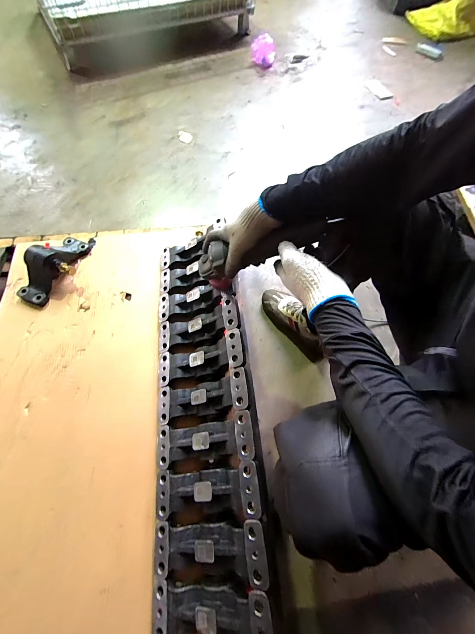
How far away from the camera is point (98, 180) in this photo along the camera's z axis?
1024 millimetres

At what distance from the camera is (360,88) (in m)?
1.28

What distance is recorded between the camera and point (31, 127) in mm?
1124

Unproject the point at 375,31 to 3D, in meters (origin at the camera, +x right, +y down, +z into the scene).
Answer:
(0.794, -1.645, 1.436)

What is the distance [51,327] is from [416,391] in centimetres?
79.8

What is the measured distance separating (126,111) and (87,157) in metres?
0.33

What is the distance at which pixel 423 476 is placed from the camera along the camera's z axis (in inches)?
7.97

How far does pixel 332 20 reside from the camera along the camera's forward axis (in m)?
1.49

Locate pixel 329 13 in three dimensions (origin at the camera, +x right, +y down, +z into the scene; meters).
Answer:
(0.557, -1.842, 1.513)

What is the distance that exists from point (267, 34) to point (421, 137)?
1548 millimetres

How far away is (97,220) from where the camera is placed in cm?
92.4

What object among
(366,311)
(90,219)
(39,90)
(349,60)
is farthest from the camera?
(349,60)

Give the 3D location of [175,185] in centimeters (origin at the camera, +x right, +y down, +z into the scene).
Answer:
(-25.9, -55.0, 103.8)

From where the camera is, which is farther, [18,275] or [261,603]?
[18,275]

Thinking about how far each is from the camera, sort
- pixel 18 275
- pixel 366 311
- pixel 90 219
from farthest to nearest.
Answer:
pixel 90 219 → pixel 366 311 → pixel 18 275

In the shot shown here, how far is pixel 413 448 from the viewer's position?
211 millimetres

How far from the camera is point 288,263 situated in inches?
14.18

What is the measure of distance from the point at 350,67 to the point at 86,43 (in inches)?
53.48

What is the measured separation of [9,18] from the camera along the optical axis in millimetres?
1507

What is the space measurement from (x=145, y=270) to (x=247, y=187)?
0.62 m

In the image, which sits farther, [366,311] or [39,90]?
[39,90]

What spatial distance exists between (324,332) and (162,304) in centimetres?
46.8

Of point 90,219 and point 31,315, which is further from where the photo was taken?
point 90,219
